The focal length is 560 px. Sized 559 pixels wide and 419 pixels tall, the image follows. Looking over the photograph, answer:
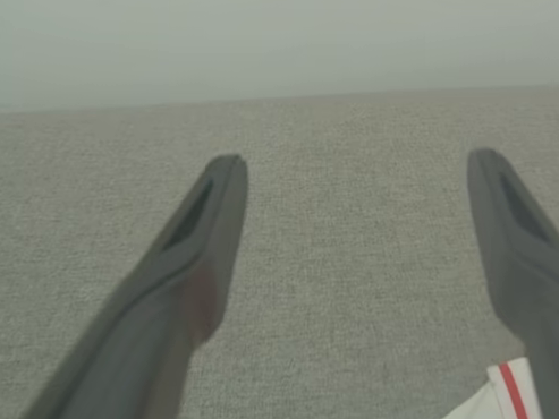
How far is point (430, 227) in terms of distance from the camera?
0.972 feet

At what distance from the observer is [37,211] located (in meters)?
0.349

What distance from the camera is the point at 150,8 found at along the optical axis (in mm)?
575

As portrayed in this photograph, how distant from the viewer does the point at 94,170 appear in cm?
37.8

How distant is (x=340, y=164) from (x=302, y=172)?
25mm

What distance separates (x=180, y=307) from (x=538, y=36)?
0.611 m

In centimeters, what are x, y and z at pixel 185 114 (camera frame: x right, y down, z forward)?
(-7.1, -7.3, 43.8)

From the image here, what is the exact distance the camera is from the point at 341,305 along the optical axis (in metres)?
0.265

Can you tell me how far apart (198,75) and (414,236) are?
15.69 inches

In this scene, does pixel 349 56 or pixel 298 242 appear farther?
pixel 349 56

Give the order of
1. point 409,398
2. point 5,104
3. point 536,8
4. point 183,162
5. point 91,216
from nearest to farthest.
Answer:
point 409,398 → point 91,216 → point 183,162 → point 536,8 → point 5,104

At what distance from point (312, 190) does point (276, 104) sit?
0.127 m

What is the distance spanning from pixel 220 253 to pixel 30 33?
0.597 meters

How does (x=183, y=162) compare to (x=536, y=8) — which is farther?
(x=536, y=8)

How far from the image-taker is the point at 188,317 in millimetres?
83

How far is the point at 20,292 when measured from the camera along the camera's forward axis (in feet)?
0.976

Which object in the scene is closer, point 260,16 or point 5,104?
point 260,16

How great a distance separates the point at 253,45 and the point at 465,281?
0.409m

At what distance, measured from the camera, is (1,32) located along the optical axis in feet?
1.974

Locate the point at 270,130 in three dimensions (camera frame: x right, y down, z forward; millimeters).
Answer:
(-7, -56, 399)

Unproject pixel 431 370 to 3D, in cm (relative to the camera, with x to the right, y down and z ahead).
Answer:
(6.3, 6.7, 23.4)

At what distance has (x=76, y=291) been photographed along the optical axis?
0.961 feet

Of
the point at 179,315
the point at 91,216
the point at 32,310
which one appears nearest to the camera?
the point at 179,315
